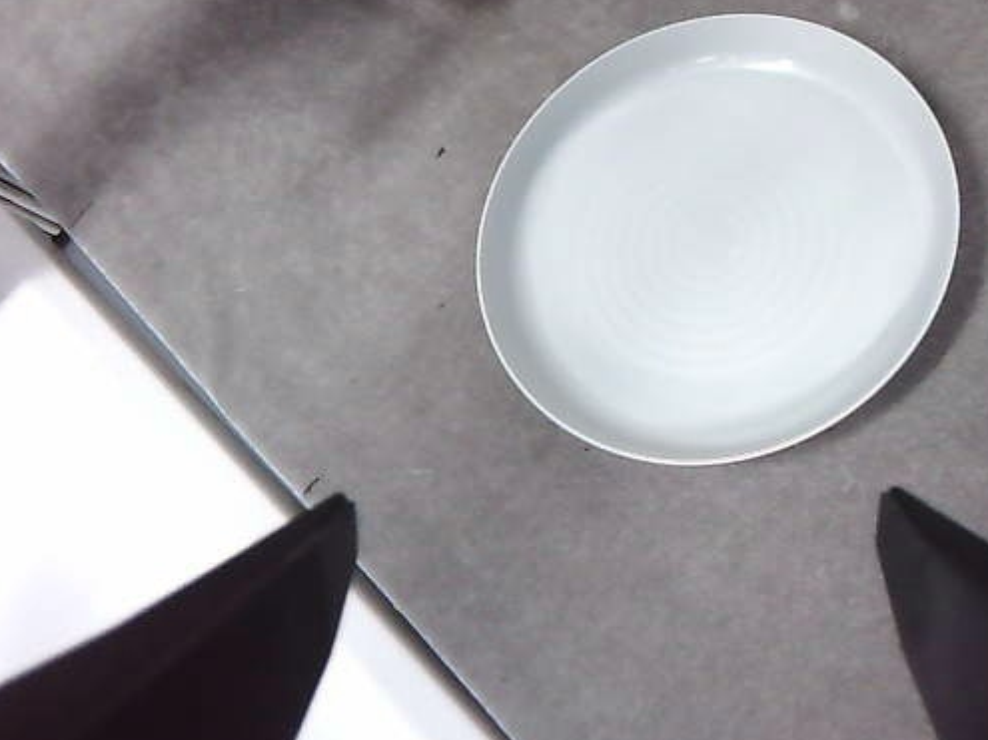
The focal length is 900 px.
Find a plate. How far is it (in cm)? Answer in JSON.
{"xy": [717, 236], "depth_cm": 35.4}
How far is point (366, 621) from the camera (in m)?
0.350
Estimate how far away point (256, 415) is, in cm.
40.1
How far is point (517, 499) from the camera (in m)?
0.347
